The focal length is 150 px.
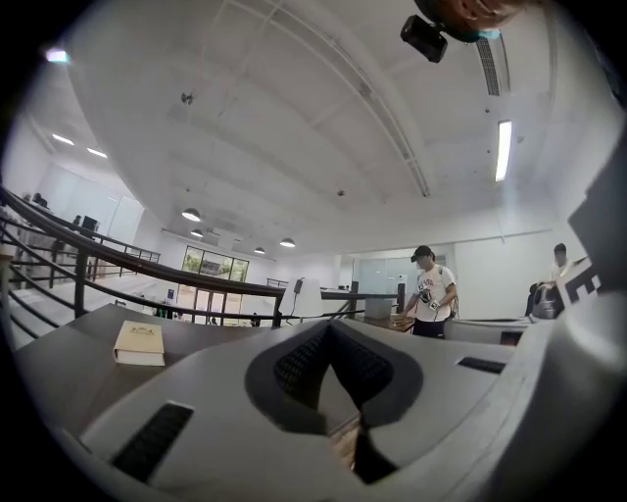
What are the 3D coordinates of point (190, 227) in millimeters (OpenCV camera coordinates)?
(-4546, -761, 4246)

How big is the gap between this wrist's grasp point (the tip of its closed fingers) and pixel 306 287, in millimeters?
538

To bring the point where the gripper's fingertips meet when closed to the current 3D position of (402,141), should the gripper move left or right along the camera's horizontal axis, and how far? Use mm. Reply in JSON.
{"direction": "right", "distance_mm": 1288}

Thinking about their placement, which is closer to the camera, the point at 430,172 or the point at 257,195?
the point at 430,172

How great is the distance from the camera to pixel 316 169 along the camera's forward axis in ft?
9.78

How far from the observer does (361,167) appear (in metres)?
2.75

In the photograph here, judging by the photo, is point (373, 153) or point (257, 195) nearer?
point (373, 153)

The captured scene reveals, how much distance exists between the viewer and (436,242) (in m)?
2.86

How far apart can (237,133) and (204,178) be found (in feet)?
5.71

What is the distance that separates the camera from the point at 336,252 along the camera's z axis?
449.0 centimetres

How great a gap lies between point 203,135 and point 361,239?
175.37 inches

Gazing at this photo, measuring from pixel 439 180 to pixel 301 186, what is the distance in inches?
126.60

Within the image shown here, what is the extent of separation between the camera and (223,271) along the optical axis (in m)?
4.93

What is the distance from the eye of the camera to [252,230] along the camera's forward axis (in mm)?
5417

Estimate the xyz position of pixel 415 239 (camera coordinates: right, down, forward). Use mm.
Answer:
(2322, -234, 3189)

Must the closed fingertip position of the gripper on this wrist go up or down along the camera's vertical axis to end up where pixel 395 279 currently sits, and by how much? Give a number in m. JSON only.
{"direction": "down", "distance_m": 0.885}

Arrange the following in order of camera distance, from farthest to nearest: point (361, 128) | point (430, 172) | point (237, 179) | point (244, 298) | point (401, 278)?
1. point (244, 298)
2. point (401, 278)
3. point (237, 179)
4. point (430, 172)
5. point (361, 128)

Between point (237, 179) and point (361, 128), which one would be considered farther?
point (237, 179)

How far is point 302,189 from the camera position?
3612 mm

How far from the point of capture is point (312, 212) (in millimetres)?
4511

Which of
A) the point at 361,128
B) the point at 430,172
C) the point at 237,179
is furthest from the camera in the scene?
the point at 237,179

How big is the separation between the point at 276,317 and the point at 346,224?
12.582ft

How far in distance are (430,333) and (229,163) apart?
4.53 metres

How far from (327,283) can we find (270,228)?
2.89 m

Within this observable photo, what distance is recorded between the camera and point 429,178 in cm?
249.4

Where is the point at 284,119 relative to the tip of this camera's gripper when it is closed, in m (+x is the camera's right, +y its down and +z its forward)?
(-0.561, -2.145, 1.778)

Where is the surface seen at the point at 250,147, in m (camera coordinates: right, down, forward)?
(-1.369, -2.030, 2.450)
